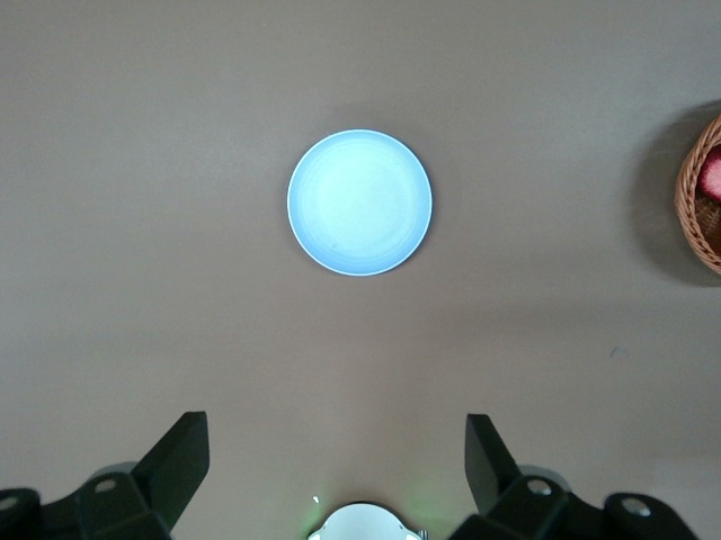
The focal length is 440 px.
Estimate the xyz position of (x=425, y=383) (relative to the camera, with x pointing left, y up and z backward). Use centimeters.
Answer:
(-9.3, -16.5, -66.4)

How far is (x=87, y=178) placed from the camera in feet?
2.112

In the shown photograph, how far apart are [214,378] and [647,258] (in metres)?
0.665

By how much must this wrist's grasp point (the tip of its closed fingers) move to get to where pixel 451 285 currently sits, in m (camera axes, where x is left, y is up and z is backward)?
(-0.137, 0.047, -0.471)

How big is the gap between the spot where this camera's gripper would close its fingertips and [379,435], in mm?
555

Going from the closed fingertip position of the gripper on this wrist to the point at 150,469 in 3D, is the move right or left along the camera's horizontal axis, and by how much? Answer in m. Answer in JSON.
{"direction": "left", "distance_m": 0.047}

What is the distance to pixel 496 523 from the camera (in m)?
0.088

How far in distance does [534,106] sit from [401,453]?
21.57 inches

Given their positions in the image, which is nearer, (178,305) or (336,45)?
(336,45)

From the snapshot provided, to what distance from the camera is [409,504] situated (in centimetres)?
70.2

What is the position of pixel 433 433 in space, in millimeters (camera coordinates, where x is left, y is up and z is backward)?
(-107, -247, -677)

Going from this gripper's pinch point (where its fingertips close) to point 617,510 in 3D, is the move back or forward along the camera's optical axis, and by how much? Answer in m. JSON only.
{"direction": "back", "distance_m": 0.069}

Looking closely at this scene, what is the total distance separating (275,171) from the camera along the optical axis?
62.3cm

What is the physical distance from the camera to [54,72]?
61.9 cm

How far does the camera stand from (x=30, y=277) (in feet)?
2.223

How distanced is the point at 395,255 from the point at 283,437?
344mm

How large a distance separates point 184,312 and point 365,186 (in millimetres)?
338

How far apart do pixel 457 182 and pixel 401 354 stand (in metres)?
0.265

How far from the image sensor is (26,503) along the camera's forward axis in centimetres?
10.0

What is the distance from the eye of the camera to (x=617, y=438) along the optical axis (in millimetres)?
659

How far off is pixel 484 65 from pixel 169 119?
44.5cm

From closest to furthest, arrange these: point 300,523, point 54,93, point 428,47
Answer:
point 428,47
point 54,93
point 300,523

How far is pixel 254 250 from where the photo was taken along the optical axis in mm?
646

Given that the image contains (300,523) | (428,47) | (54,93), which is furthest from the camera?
(300,523)

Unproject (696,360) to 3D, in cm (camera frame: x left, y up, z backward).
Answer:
(-48.4, -12.5, -63.0)

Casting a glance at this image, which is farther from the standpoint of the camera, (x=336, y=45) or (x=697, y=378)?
(x=697, y=378)

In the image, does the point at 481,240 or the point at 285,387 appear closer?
the point at 481,240
